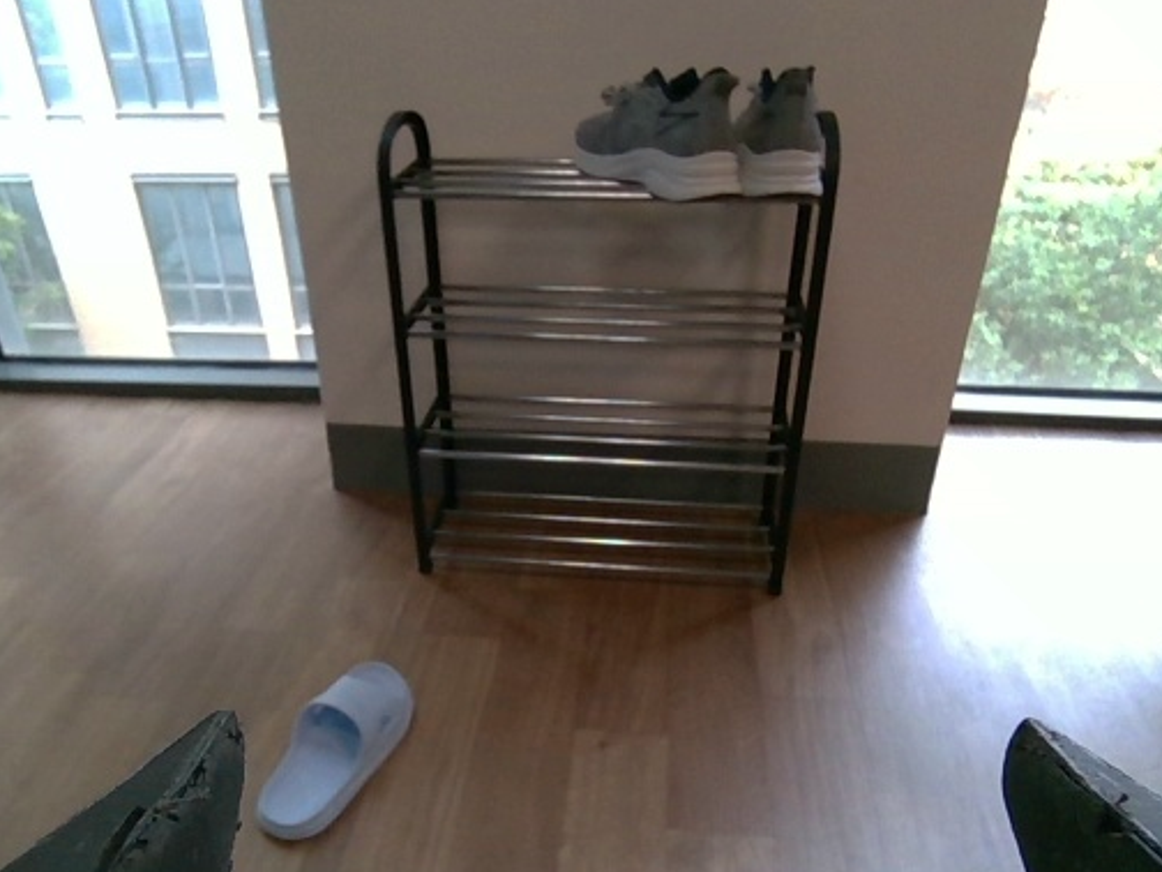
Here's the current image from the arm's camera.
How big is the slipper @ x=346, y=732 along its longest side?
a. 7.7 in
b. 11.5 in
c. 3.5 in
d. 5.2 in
a

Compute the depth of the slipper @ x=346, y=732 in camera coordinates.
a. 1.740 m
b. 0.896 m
b

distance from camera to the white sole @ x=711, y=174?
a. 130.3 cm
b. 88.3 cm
b

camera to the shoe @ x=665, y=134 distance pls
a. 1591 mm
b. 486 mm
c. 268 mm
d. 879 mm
d

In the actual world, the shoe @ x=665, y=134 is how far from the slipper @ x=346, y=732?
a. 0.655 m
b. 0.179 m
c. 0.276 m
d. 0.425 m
a

